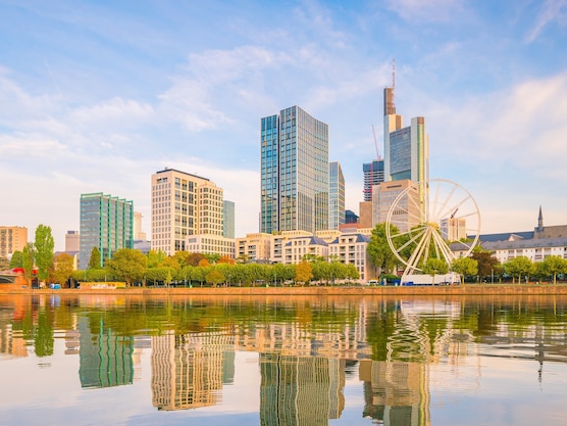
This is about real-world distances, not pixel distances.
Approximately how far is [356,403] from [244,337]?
17143mm

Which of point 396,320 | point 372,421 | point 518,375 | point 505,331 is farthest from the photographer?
point 396,320

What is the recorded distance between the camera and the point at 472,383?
17753 mm

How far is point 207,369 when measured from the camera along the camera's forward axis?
20520 mm

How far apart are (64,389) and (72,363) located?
5.42 meters

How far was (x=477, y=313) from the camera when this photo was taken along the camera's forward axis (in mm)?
55970

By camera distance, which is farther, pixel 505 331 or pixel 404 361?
pixel 505 331

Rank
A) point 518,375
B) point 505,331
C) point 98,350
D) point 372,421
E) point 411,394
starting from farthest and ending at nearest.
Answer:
1. point 505,331
2. point 98,350
3. point 518,375
4. point 411,394
5. point 372,421

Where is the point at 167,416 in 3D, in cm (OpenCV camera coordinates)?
(-284, 498, 1411)

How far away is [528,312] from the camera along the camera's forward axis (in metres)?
57.5

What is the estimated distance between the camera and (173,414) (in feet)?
46.9

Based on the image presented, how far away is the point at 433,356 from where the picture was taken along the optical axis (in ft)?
76.6

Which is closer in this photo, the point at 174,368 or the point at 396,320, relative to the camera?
the point at 174,368

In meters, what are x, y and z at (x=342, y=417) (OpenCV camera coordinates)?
(1.40, 4.89, 13.78)

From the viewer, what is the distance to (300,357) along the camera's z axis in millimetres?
23063

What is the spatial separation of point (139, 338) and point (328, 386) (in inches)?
672

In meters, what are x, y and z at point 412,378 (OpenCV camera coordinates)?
(4.09, 5.24, 18.25)

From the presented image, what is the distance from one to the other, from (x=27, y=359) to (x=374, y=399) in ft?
51.4

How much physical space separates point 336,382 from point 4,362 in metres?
13.8

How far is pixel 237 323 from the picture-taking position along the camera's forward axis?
142 ft

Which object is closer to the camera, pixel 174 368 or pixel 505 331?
pixel 174 368

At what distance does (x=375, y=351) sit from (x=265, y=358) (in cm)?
490

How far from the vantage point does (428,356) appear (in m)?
23.3
